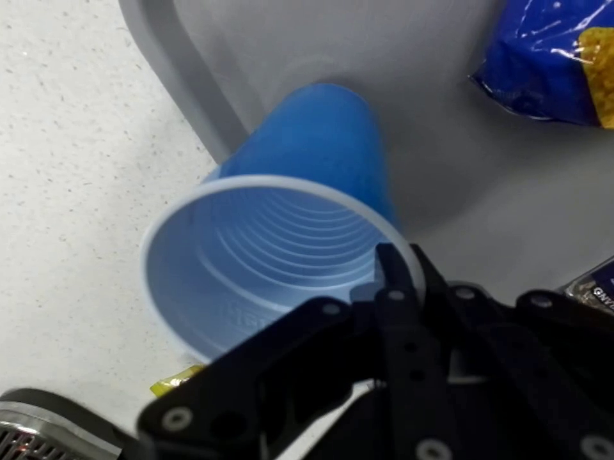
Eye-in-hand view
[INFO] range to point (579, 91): 174 mm
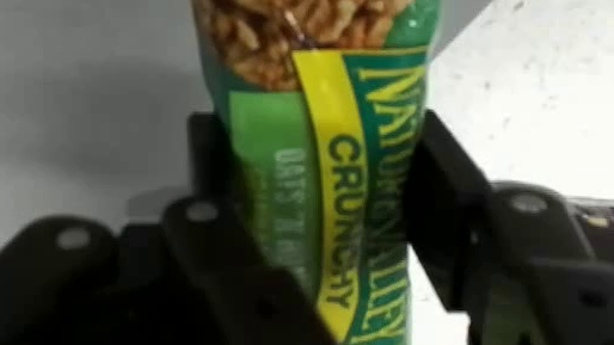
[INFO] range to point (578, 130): 262 mm
